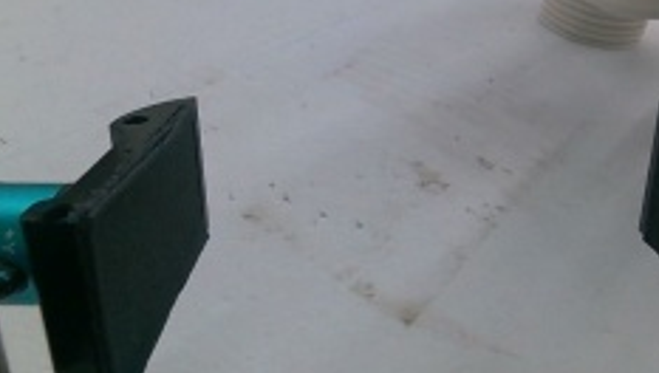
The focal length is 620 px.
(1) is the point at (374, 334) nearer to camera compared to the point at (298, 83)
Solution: Yes.
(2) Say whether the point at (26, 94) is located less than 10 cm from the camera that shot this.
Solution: No.
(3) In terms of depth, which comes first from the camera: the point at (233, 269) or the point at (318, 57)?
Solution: The point at (233, 269).
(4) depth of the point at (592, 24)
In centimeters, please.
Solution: 38.1 cm.
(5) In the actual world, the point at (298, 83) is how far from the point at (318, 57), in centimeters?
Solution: 3.2 cm.
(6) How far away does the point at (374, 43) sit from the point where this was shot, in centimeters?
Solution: 35.7 cm.
